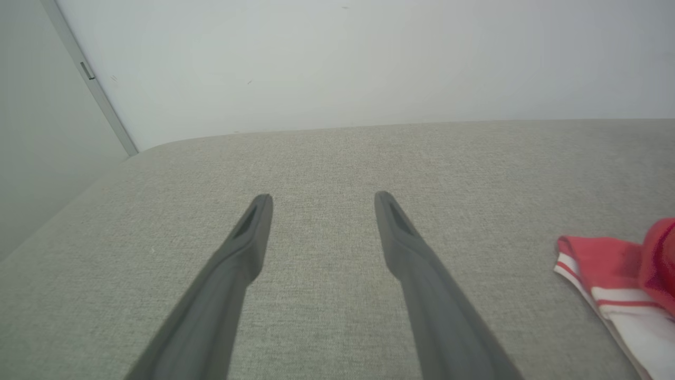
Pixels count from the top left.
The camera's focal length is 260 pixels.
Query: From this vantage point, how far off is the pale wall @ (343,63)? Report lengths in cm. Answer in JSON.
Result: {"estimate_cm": 52.5}
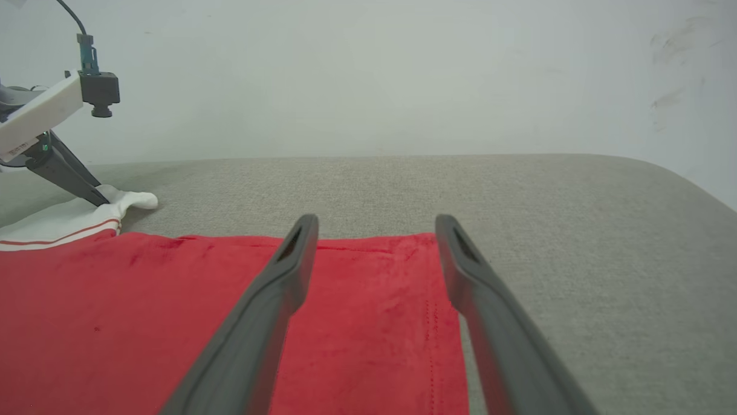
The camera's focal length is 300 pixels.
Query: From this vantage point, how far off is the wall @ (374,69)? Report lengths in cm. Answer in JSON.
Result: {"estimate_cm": 48.1}
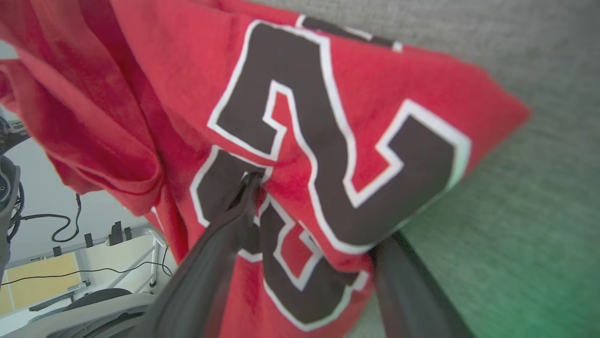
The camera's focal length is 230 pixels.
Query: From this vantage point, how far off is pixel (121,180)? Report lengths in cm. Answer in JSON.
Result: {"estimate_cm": 12.3}
